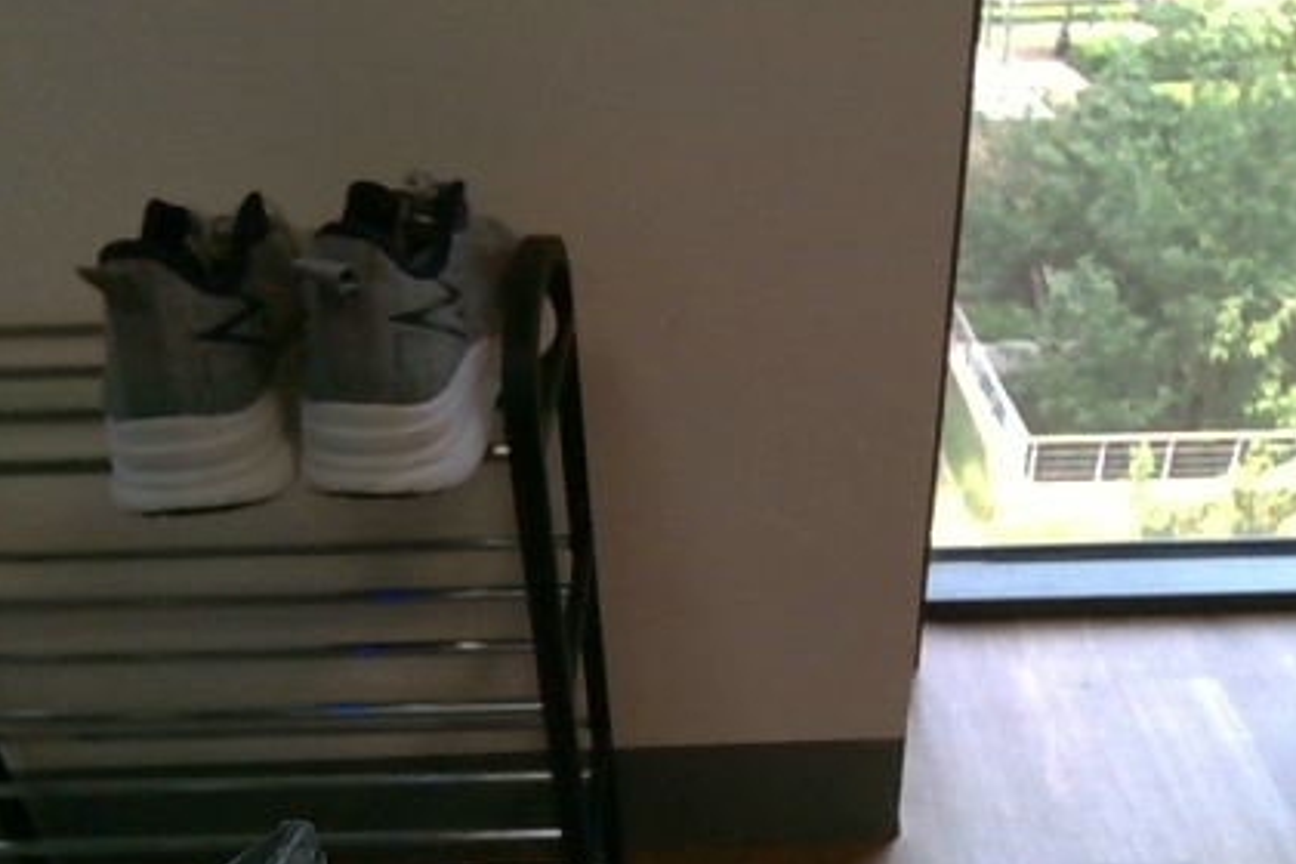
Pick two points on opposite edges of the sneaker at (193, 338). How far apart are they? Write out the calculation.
Physical span ≈ 13.8 cm
Edges: (184, 211), (207, 507)
Apparent span = sqrt((207 - 184)^2 + (507 - 211)^2) = 297 px
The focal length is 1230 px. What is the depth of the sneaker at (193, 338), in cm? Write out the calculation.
Distance from the camera = focal length * physical span / apparent span = 1230 * 13.8 / 297 = 57.2 cm
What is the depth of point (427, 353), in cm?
56.0
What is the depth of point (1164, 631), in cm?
132.8
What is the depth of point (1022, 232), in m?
1.191
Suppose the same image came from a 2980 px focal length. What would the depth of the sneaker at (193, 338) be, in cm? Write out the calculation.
Distance from the camera = focal length * physical span / apparent span = 2980 * 13.8 / 297 = 138.5 cm
